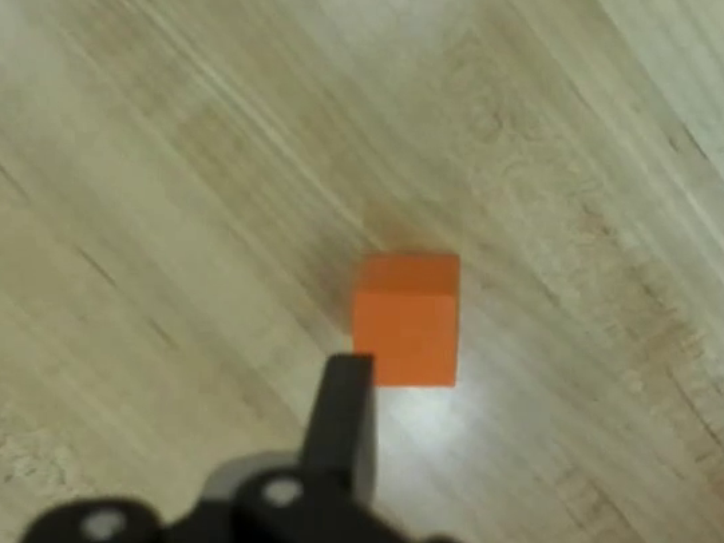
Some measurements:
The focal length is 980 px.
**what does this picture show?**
an orange block sits on a light wooden surface with a dark gripper reaching in from the bottom of the view.

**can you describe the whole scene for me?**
it's a view looking down at a pale wooden surface with diagonal grain. a plain orange block is near the middle, and part of a black gripper pokes in from the bottom. there's a soft bright reflection on the wood just below the block.

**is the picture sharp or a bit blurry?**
a bit blurry

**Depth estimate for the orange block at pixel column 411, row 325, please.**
23.7 cm.

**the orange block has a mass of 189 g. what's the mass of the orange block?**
189 g

